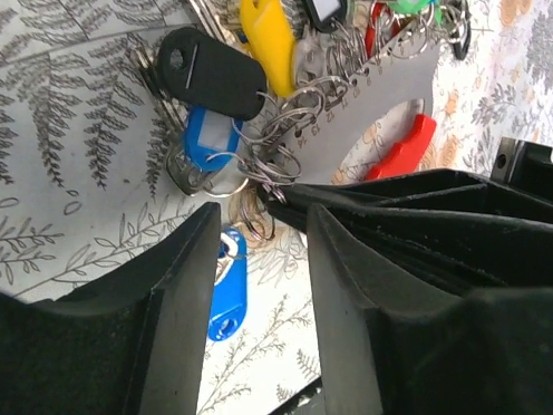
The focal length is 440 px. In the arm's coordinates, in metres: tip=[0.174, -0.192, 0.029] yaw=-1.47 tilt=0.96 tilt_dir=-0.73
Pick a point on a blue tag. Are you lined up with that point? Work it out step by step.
Blue tag: pixel (228, 311)
Going straight down, the gripper lands at: (222, 193)
Offset right in the picture ≈ -0.003 m
Offset up in the picture ≈ -0.049 m
Picture right, in the arm's axes = (cos(yaw), sin(yaw)) = (cos(-1.47), sin(-1.47)) = (0.101, -0.995)
Picture up, in the arm's axes = (-sin(yaw), cos(yaw)) = (0.995, 0.101)
Move = offset right * picture right + offset up * picture up = -0.003 * (0.101, -0.995) + (-0.049) * (0.995, 0.101) = (-0.049, -0.002) m
New position = tip + move = (0.174, -0.192) + (-0.049, -0.002) = (0.125, -0.194) m
Length of the move = sqrt((-0.049)^2 + (-0.002)^2) = 0.049 m
Lined up (within 0.02 m)? 0.049 >= 0.02, so no
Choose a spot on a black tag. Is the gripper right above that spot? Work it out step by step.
Black tag: pixel (203, 71)
Going straight down, the gripper lands at: (222, 193)
Offset right in the picture ≈ -0.014 m
Offset up in the picture ≈ 0.047 m
Picture right, in the arm's axes = (cos(yaw), sin(yaw)) = (cos(-1.47), sin(-1.47)) = (0.101, -0.995)
Picture up, in the arm's axes = (-sin(yaw), cos(yaw)) = (0.995, 0.101)
Move = offset right * picture right + offset up * picture up = -0.014 * (0.101, -0.995) + 0.047 * (0.995, 0.101) = (0.045, 0.019) m
New position = tip + move = (0.174, -0.192) + (0.045, 0.019) = (0.219, -0.173) m
Length of the move = sqrt(0.045^2 + 0.019^2) = 0.049 m
Lined up (within 0.02 m)? 0.049 >= 0.02, so no
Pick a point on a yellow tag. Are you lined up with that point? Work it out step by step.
Yellow tag: pixel (264, 23)
Going straight down, the gripper lands at: (222, 193)
Offset right in the picture ≈ 0.014 m
Offset up in the picture ≈ 0.061 m
Picture right, in the arm's axes = (cos(yaw), sin(yaw)) = (cos(-1.47), sin(-1.47)) = (0.101, -0.995)
Picture up, in the arm's axes = (-sin(yaw), cos(yaw)) = (0.995, 0.101)
Move = offset right * picture right + offset up * picture up = 0.014 * (0.101, -0.995) + 0.061 * (0.995, 0.101) = (0.062, -0.008) m
New position = tip + move = (0.174, -0.192) + (0.062, -0.008) = (0.236, -0.200) m
Length of the move = sqrt(0.062^2 + (-0.008)^2) = 0.063 m
Lined up (within 0.02 m)? 0.063 >= 0.02, so no
